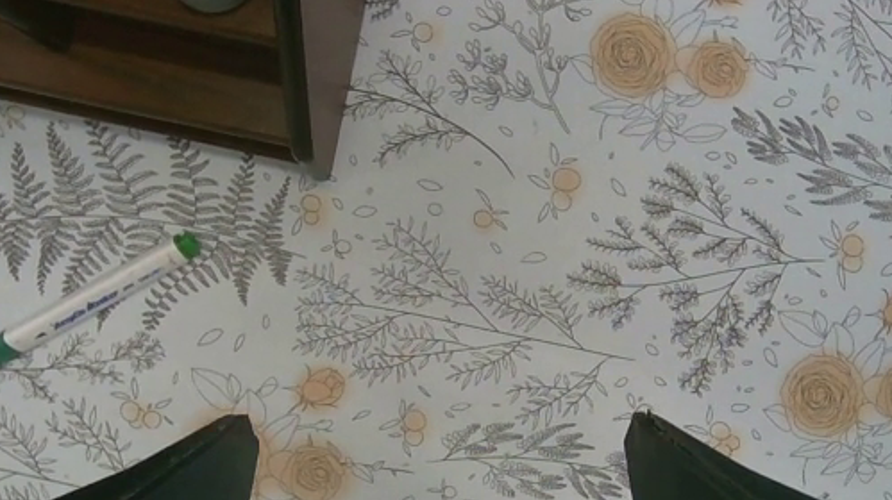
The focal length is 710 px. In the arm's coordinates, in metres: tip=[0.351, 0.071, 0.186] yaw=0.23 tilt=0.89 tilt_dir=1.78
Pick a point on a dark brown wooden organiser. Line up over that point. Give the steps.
Dark brown wooden organiser: pixel (34, 2)
Going straight down, the gripper lands at: (433, 389)
Error right in the picture: about -0.140 m
Error up in the picture: about 0.140 m
Picture right, in the arm's axes = (cos(yaw), sin(yaw)) = (cos(0.23), sin(0.23)) = (0.974, 0.228)
Picture up, in the arm's axes = (-sin(yaw), cos(yaw)) = (-0.228, 0.974)
Move = error right * picture right + error up * picture up = -0.140 * (0.974, 0.228) + 0.140 * (-0.228, 0.974) = (-0.168, 0.104) m
Goal = tip + move = (0.351, 0.071) + (-0.168, 0.104) = (0.183, 0.175) m
Distance to move = sqrt((-0.168)^2 + 0.104^2) = 0.198 m
Lined up before moving (within 0.02 m)? 0.198 >= 0.02, so no
